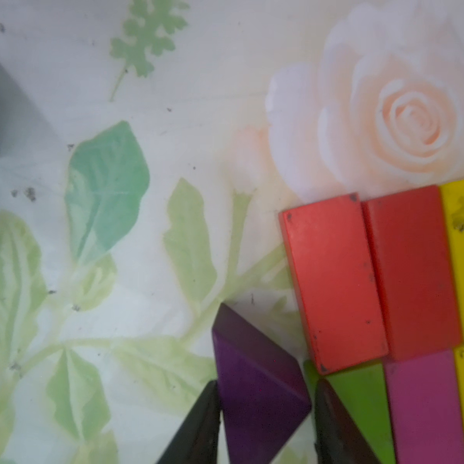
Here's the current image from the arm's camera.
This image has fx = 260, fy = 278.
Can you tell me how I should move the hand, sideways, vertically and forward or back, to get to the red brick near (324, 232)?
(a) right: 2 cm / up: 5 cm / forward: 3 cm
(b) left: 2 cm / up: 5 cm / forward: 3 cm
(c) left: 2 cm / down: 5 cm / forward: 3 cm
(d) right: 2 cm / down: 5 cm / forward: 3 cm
a
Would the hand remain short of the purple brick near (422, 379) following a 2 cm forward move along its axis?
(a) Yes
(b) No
b
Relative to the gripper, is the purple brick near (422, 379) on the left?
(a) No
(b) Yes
a
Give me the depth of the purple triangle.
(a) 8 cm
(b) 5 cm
a
